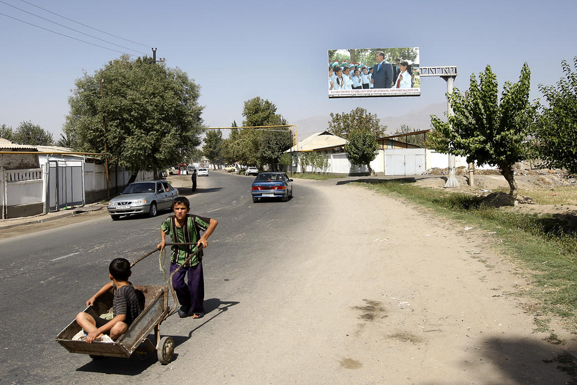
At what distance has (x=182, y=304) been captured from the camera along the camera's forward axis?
589cm

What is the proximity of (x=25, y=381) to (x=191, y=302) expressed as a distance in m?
2.12

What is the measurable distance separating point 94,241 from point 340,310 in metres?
8.64

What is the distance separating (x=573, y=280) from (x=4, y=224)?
61.0ft

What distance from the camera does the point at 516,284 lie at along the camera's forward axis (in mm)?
6941

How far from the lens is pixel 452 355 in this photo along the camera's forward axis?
4693mm

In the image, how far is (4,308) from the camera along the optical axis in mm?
6360

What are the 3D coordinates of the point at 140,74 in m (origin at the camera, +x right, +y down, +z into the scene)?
(-10.97, -8.76, 34.08)

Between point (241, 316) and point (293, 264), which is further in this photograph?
point (293, 264)

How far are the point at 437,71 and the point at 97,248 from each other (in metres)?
26.5

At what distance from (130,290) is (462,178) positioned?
31775mm

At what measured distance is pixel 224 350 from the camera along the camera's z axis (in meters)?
4.92

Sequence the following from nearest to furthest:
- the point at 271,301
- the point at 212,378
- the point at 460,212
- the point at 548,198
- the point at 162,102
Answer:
1. the point at 212,378
2. the point at 271,301
3. the point at 460,212
4. the point at 548,198
5. the point at 162,102

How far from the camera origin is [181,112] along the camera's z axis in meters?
34.0

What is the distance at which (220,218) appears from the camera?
17581 millimetres

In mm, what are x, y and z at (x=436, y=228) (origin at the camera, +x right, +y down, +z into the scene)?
(4270, 1033, 13253)

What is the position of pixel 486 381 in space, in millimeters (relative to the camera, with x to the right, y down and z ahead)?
(1759, 1681, 4068)

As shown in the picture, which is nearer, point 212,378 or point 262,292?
point 212,378

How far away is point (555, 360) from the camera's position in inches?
172

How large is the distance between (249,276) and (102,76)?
2832 cm

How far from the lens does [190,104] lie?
38.6 m

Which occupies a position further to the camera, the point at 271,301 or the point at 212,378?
the point at 271,301

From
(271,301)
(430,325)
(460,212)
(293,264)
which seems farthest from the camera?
(460,212)
